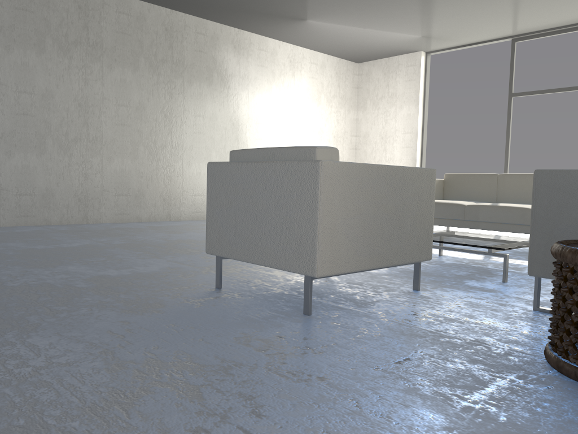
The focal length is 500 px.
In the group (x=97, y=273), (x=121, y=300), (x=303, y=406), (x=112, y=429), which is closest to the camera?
(x=112, y=429)

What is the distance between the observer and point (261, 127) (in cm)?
695

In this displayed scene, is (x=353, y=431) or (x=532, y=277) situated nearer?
(x=353, y=431)

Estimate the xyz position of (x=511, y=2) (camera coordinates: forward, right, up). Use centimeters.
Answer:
(536, 238, 229)

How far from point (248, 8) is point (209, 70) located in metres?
0.94

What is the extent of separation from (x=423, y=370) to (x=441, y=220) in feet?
11.1

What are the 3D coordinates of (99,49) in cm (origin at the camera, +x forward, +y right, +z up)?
(535, -203, 179)

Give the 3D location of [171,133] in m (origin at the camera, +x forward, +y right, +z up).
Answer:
(6.01, -1.41, 1.01)

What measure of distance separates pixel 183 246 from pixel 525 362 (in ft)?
9.19

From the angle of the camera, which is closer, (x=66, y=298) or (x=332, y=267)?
(x=332, y=267)

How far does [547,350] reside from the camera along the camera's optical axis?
1.47 meters

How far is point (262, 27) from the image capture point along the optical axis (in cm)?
650

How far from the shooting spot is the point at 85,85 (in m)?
5.29

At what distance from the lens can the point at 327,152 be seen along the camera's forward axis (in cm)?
198

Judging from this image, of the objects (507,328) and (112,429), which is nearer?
(112,429)

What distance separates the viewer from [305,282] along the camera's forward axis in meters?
1.93

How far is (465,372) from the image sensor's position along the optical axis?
1378 mm

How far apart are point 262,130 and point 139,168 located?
75.6 inches

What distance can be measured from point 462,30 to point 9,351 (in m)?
6.41

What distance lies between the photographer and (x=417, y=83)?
7.44 m

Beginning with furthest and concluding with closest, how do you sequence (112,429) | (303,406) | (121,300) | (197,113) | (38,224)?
1. (197,113)
2. (38,224)
3. (121,300)
4. (303,406)
5. (112,429)

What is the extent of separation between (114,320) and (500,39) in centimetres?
653

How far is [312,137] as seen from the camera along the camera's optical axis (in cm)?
765
